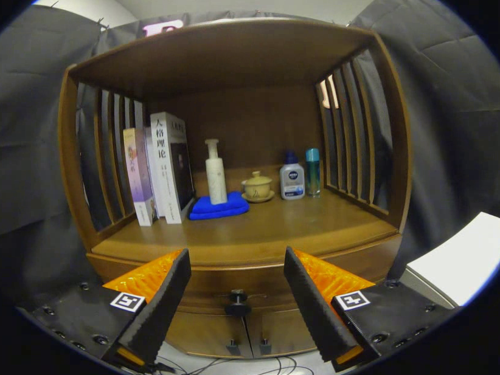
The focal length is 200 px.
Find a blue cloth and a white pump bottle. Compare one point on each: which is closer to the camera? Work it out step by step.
Blue cloth: at (204, 211), depth ≈ 41.8 cm
White pump bottle: at (215, 167), depth ≈ 47.1 cm
Compare the depths: 41.8 < 47.1
Answer: blue cloth
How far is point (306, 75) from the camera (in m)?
0.442
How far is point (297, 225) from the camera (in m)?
0.338
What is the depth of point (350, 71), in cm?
33.5
